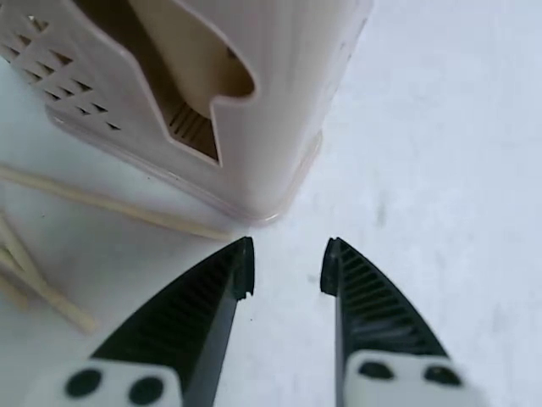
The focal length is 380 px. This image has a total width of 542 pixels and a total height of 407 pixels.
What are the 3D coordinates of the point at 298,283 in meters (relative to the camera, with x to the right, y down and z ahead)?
(0.010, 0.041, 0.196)

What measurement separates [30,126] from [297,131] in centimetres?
17.3

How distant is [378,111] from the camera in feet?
0.769

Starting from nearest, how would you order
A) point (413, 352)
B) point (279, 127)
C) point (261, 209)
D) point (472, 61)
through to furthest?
1. point (413, 352)
2. point (279, 127)
3. point (261, 209)
4. point (472, 61)

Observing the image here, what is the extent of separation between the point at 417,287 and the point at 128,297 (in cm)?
14.7

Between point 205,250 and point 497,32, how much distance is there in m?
0.243

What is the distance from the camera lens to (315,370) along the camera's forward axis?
7.23 inches

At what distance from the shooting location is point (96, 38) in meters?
0.100

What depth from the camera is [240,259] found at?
0.401 ft

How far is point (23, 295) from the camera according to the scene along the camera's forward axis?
0.603ft

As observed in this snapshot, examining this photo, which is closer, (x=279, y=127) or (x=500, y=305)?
(x=279, y=127)

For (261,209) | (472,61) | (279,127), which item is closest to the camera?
(279,127)

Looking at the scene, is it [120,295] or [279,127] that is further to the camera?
[120,295]

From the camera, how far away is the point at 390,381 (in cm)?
7.6

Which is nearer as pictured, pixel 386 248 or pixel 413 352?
pixel 413 352

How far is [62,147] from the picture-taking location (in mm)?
211

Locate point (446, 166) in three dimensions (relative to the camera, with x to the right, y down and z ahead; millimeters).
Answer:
(99, -22, 225)

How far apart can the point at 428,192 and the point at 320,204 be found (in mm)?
63

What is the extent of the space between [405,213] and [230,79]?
0.481ft

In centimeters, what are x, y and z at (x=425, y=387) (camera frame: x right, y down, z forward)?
(2.9, 3.6, 7.5)

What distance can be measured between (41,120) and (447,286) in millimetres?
239

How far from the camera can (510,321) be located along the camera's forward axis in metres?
0.198

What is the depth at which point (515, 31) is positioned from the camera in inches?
10.36
